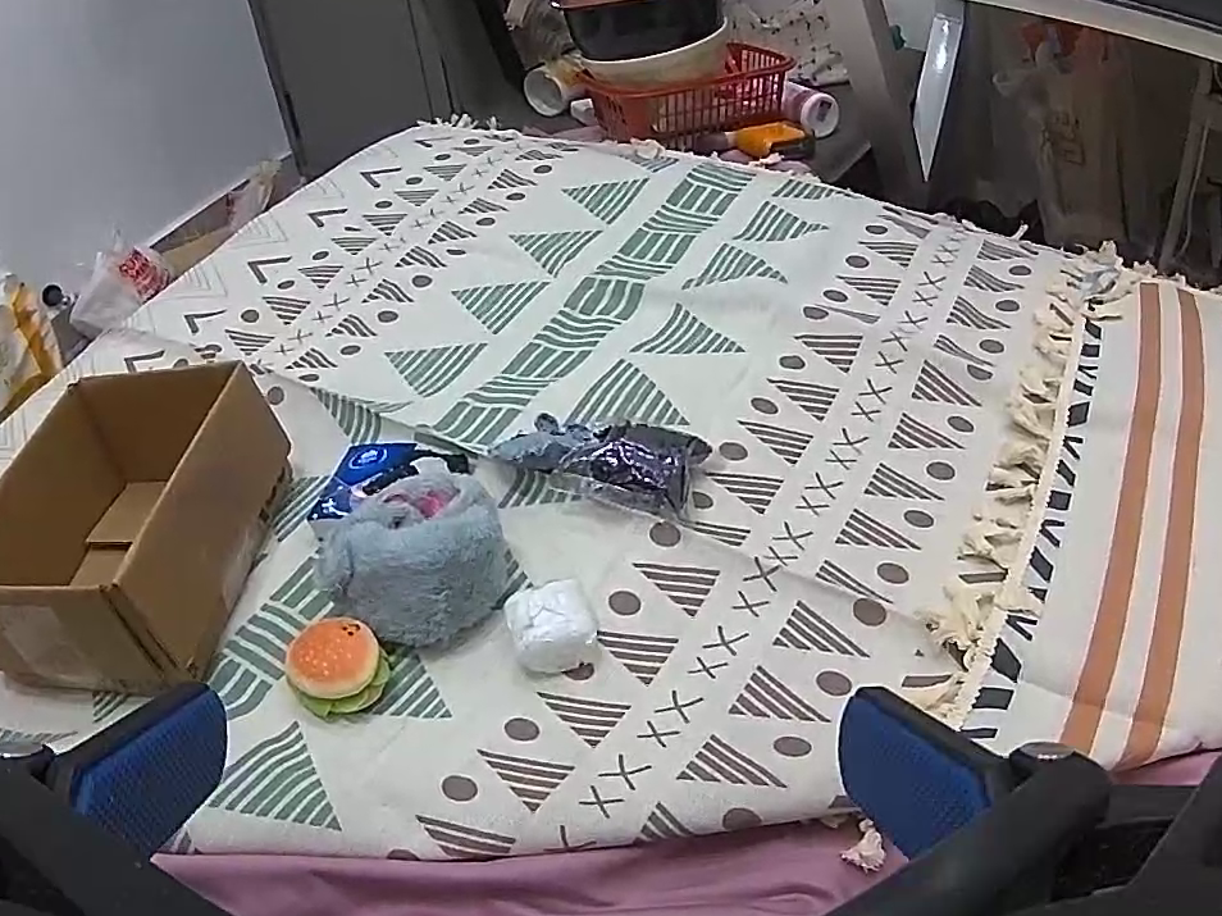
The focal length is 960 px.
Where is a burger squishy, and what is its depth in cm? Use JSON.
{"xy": [340, 664], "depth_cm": 47.2}
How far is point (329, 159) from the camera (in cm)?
198.5
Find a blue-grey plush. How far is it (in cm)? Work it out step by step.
Pixel: (420, 559)
Opposite edges: (333, 602), (502, 529)
Size in the image = √((502 − 333)² + (602 − 529)²) = 184 px
Physical size ≈ 9.8 cm
Depth = focal length × physical size / size in the image = 960 × 9.8 / 184 = 51.1 cm
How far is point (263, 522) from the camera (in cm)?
59.6
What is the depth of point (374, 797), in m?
0.434
